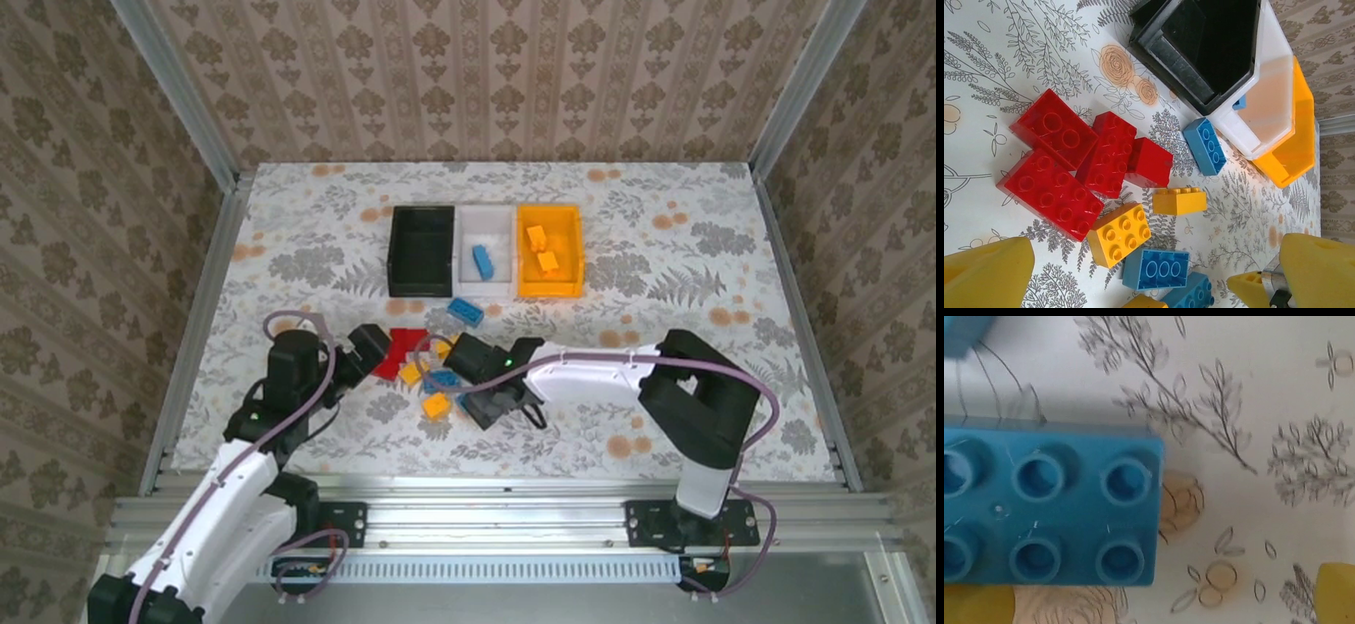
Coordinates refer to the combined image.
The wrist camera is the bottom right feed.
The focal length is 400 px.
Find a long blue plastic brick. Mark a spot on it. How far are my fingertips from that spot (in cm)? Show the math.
Where the fingertips would meet: at (1165, 584), depth ≈ 9.3 cm
Long blue plastic brick: at (994, 501), depth ≈ 7.5 cm
Ahead = object depth - fingertip depth = 7.5 - 9.3 = -1.8 cm
Right of the fingertips ≈ -3.3 cm
Down from the fingertips ≈ -2.3 cm
Straight-line distance = √(ahead² + right² + down²) = √((-1.8)² + (-3.3)² + (-2.3)²) = 4.4 cm
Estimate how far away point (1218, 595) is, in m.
0.107
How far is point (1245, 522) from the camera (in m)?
0.105
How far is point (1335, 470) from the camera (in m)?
0.106
